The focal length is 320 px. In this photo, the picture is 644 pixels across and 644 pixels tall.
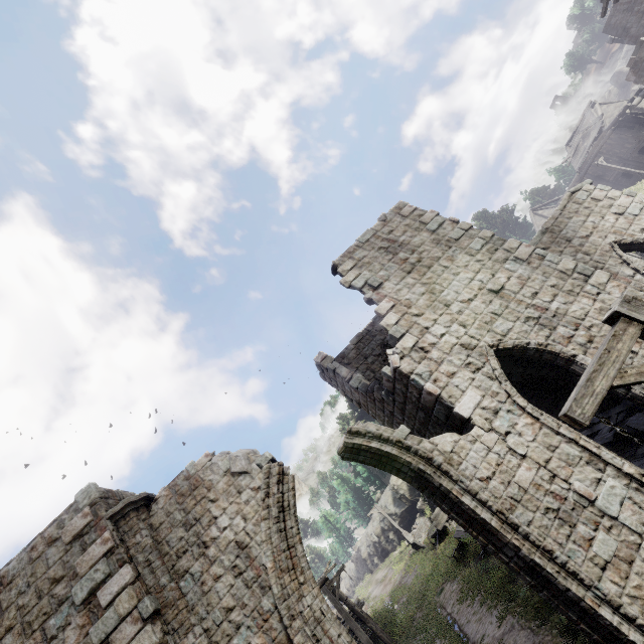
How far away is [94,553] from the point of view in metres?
6.77

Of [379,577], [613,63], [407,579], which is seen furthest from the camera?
[613,63]

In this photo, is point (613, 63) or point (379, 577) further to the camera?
point (613, 63)

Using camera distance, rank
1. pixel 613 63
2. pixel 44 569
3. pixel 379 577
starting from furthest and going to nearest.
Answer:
pixel 613 63, pixel 379 577, pixel 44 569

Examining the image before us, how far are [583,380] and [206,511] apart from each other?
25.0 ft

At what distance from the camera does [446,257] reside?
34.4 ft

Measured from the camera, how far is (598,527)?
6047mm

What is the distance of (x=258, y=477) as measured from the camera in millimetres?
7562

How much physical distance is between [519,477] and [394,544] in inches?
1546

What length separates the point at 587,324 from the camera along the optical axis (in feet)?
27.4

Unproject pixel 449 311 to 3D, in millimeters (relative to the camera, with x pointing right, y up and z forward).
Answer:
(3666, 304, 9273)

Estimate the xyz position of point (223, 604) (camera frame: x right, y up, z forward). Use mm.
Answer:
(-1920, -5523, 6301)

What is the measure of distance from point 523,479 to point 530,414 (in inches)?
56.8

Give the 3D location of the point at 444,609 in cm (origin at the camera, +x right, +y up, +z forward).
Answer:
(572, -1343, 1505)

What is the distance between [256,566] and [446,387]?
574 cm

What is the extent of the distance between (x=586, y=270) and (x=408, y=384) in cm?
615

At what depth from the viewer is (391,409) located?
11.2 metres

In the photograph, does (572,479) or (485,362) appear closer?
(572,479)

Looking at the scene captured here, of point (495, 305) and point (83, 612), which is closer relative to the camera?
point (83, 612)

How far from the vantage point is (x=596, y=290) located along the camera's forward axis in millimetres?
8875

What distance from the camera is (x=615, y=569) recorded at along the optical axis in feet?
18.7

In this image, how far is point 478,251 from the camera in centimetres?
1041

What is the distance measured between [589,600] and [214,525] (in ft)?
23.2
